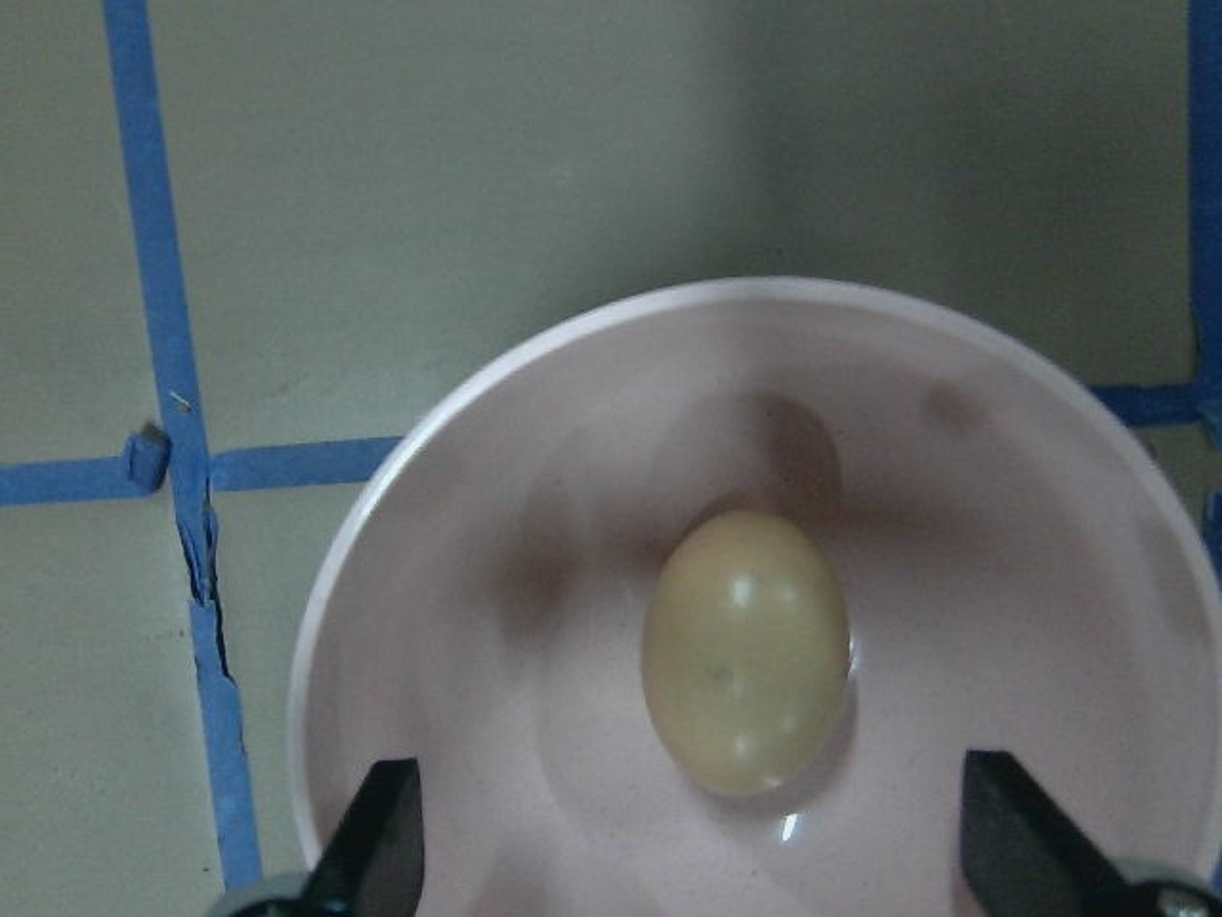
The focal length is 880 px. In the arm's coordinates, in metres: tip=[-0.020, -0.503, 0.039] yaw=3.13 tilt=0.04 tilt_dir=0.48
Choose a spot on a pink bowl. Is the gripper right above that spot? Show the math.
Pink bowl: pixel (1020, 562)
Going straight down, the gripper lands at: (681, 747)
Gap right in the image ≈ 0.067 m
Gap up in the image ≈ 0.035 m
Image right, in the arm's axes = (cos(yaw), sin(yaw)) = (cos(3.13), sin(3.13)) = (-1.000, 0.012)
Image up, in the arm's axes = (-sin(yaw), cos(yaw)) = (-0.012, -1.000)
Move = gap right × image right + gap up × image up = 0.067 × (-1.000, 0.012) + 0.035 × (-0.012, -1.000) = (-0.067, -0.034) m
Target = tip + move = (-0.020, -0.503) + (-0.067, -0.034) = (-0.087, -0.537) m
Distance to move = √((-0.067)² + (-0.034)²) = 0.075 m
Lined up (within 0.02 m)? 0.075 ≥ 0.02, so no
